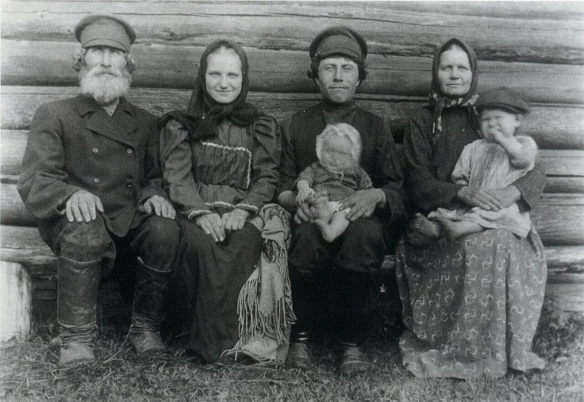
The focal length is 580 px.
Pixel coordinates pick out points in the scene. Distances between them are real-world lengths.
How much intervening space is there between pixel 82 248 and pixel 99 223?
5.9 inches

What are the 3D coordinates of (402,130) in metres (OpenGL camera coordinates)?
(0.79, 0.51, -4.14)

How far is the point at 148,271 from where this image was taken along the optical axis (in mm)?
3053

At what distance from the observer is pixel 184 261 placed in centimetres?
306

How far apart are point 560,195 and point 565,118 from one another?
570mm

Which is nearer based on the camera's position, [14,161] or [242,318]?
[242,318]

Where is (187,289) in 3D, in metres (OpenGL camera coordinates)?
(-0.55, -0.47, -3.07)

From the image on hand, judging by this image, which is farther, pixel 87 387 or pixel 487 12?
pixel 487 12

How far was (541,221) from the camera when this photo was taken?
13.1 feet

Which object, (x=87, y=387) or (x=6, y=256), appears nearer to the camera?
(x=87, y=387)

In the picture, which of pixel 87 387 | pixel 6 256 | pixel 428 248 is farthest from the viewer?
pixel 6 256

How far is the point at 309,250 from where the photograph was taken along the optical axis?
3.05 meters

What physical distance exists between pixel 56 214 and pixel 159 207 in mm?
516

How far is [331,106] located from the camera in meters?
3.65

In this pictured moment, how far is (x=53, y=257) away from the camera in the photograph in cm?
385

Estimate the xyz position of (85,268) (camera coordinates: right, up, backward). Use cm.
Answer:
(-103, -34, -289)

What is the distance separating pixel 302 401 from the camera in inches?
108

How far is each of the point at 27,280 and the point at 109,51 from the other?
158 centimetres

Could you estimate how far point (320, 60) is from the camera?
363 cm

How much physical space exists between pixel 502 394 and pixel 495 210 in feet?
3.01

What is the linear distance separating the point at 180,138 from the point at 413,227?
1.42 m

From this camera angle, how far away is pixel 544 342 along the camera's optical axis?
11.3 feet

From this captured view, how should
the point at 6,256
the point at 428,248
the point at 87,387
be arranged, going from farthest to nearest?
the point at 6,256, the point at 428,248, the point at 87,387
